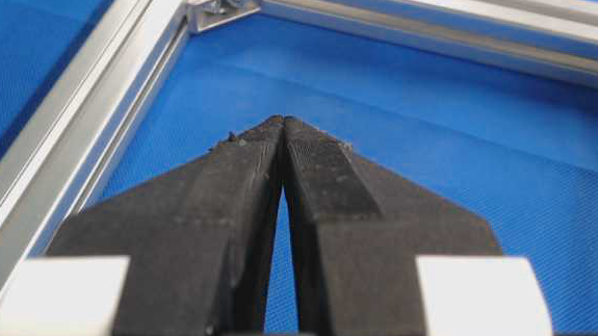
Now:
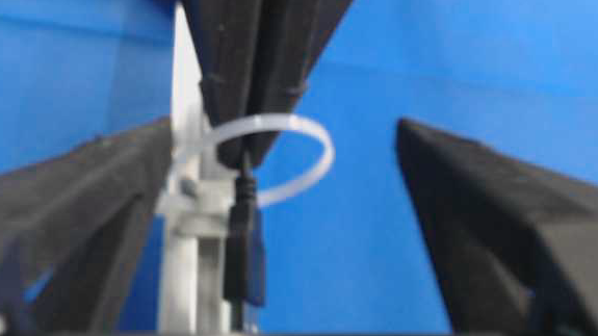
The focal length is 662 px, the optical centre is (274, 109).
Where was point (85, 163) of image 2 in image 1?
on the gripper
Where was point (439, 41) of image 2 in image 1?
out of view
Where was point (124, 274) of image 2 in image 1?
on the gripper
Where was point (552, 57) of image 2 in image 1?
out of view
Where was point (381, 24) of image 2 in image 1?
out of view
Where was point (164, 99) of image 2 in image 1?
out of view
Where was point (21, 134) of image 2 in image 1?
[558, 288]
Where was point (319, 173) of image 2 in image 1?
out of view
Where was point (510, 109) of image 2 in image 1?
out of view
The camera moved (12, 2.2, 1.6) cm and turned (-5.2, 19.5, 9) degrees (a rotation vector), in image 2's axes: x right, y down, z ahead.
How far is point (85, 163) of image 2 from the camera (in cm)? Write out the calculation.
Same point in image 1: it moves with the camera, so can't triangulate
Estimated depth ≈ 11.1 cm
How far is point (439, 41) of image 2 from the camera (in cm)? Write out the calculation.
Same point in image 1: out of view, so can't triangulate
Estimated depth ≈ 33.1 cm
